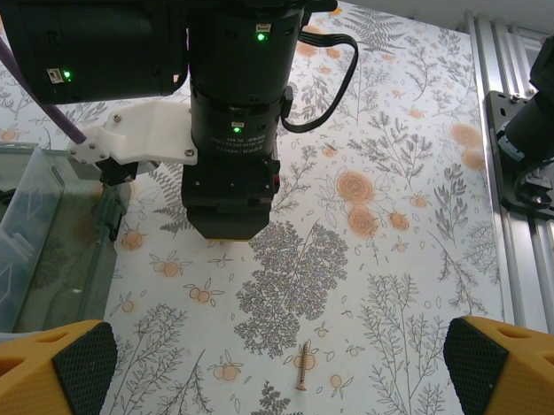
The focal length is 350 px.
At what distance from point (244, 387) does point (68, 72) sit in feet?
0.739

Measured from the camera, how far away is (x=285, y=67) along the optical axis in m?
0.181

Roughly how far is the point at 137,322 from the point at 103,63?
0.196 metres

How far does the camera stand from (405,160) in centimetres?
39.6

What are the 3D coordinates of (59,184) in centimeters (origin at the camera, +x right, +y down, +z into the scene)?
(-19.4, -2.1, 30.7)

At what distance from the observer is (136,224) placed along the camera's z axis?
310 millimetres

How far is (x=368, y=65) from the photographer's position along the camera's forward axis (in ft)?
1.605

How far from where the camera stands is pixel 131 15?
0.456ft

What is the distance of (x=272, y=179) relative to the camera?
9.31 inches

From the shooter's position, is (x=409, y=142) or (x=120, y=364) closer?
(x=120, y=364)

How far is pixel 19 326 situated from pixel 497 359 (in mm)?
301

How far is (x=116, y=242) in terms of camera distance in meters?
0.299

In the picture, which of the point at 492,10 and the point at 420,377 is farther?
the point at 492,10

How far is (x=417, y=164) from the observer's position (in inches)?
15.55

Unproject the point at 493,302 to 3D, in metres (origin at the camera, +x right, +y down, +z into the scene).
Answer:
(0.195, 0.085, 0.314)

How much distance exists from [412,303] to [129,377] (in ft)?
0.765

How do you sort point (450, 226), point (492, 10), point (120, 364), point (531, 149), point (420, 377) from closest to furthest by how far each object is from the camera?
point (120, 364), point (420, 377), point (450, 226), point (531, 149), point (492, 10)

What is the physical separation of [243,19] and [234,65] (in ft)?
0.074

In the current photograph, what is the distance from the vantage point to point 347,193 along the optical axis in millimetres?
360

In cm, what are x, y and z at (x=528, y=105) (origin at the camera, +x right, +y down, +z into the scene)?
(27.9, -11.3, 38.5)

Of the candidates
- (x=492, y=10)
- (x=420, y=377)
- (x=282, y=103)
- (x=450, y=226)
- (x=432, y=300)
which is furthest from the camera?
(x=492, y=10)

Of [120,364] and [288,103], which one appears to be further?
[120,364]

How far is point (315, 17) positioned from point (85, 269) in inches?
19.06
